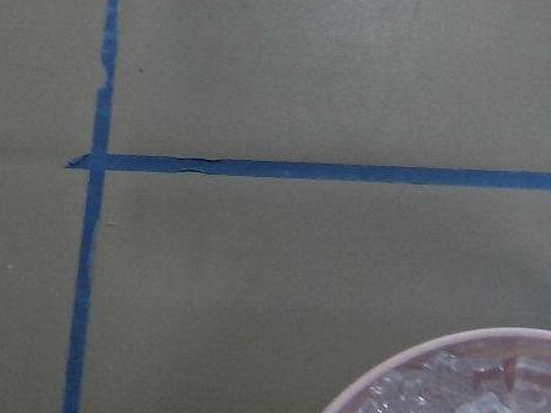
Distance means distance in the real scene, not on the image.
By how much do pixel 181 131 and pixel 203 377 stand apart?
14.6cm

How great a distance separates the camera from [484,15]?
1.156ft

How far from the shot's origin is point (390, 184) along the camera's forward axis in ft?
1.121

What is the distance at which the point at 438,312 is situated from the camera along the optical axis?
33.0cm

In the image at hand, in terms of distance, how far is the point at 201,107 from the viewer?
354 millimetres

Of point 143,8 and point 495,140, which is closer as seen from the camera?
point 495,140

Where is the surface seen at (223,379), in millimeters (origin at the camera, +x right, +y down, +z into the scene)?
(-30, 100, 332)

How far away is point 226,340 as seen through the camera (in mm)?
335

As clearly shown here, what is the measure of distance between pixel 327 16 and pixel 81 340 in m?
0.244

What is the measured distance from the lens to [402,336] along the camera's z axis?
12.95 inches

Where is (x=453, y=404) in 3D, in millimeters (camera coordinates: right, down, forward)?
(86, 96, 274)

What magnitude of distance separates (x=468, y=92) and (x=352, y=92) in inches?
2.75

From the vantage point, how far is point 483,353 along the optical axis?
0.270 m

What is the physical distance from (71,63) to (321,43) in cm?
15.4

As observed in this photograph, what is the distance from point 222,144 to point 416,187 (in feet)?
0.392

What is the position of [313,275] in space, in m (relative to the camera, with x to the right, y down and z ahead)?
(0.022, 0.040, 0.337)

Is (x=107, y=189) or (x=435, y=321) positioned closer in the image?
(x=435, y=321)

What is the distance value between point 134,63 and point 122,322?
158 mm

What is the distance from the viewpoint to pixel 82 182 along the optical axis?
1.155 feet

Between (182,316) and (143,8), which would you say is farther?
(143,8)

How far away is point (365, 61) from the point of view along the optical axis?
0.352 meters
